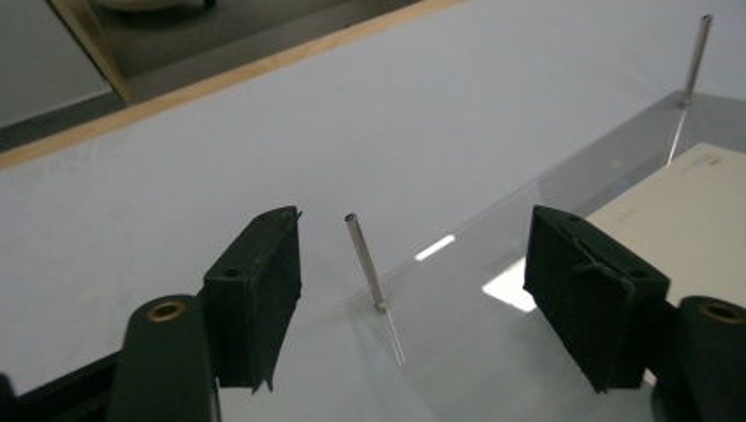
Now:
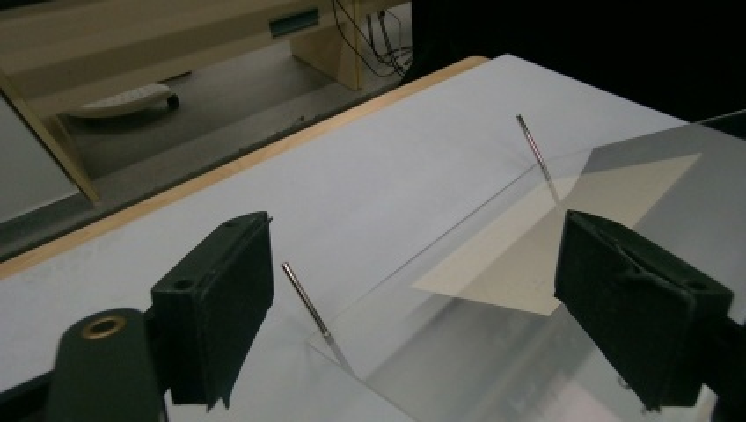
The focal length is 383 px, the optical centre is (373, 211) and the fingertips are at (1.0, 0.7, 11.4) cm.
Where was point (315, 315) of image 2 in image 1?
[372, 280]
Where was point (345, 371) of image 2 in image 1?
[387, 353]
